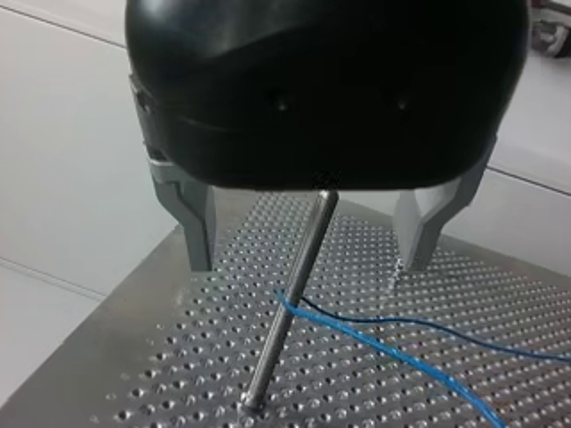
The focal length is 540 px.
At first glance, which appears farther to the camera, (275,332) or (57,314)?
(57,314)

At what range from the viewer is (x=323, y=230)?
30.7 cm

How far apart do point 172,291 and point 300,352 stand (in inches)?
4.62

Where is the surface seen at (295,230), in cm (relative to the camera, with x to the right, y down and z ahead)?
(1.2, 2.0, 64.3)

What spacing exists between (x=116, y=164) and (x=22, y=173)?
0.263 metres

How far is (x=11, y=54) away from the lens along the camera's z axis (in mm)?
1268

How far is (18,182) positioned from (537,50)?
4.298ft

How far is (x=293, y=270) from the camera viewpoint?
31.9 centimetres

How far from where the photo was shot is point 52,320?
136.6 cm

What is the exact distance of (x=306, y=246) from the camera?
1.020 feet

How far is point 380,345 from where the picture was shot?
464 millimetres

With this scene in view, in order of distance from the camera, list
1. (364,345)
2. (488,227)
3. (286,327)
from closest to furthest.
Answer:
(286,327), (364,345), (488,227)

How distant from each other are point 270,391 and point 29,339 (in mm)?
1102

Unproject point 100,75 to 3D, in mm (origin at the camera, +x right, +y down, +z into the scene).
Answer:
(-427, -319, 1254)

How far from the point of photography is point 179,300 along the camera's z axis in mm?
439

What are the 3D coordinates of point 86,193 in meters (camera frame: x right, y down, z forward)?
(-0.506, -0.052, 1.368)

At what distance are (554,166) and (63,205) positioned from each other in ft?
3.989

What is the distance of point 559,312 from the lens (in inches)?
25.84

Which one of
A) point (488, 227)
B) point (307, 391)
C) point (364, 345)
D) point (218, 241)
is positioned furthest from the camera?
point (488, 227)

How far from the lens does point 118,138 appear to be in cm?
130.3

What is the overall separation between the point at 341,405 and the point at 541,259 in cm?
100.9

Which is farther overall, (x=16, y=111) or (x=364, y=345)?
(x=16, y=111)

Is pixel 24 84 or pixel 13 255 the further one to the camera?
pixel 13 255
